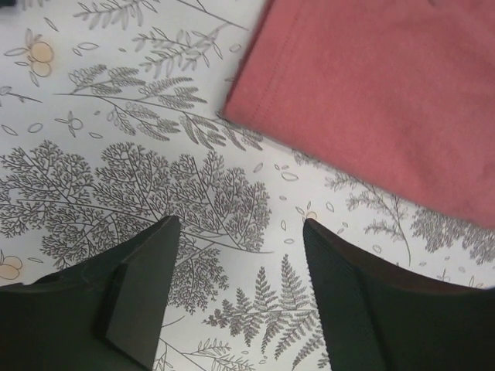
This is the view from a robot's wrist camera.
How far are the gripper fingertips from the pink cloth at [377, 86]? 11.9 centimeters
